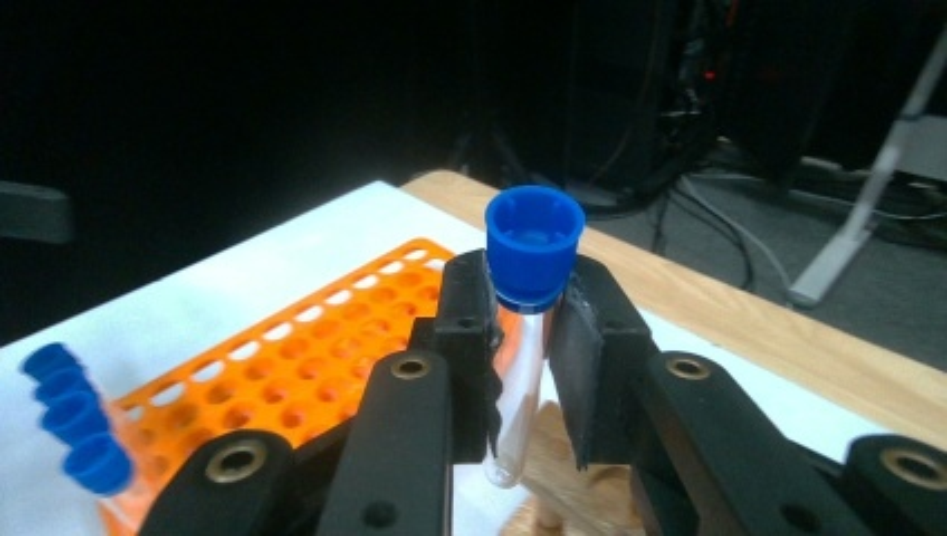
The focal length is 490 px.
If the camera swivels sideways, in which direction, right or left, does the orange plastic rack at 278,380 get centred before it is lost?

left

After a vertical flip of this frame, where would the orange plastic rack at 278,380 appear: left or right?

left

